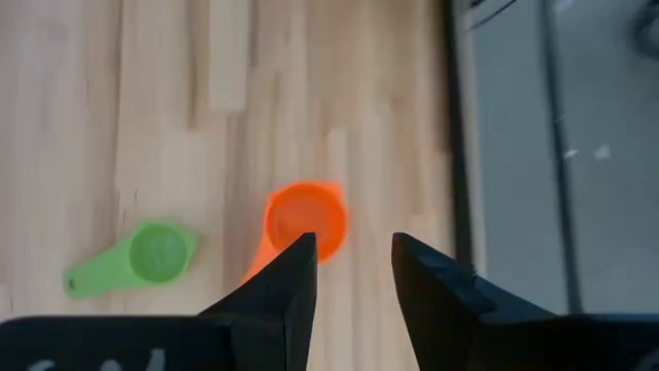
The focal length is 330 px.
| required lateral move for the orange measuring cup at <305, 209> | Left |
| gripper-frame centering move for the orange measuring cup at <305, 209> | 3 centimeters to the left, then 9 centimeters down |
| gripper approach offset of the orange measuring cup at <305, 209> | 22 centimeters |
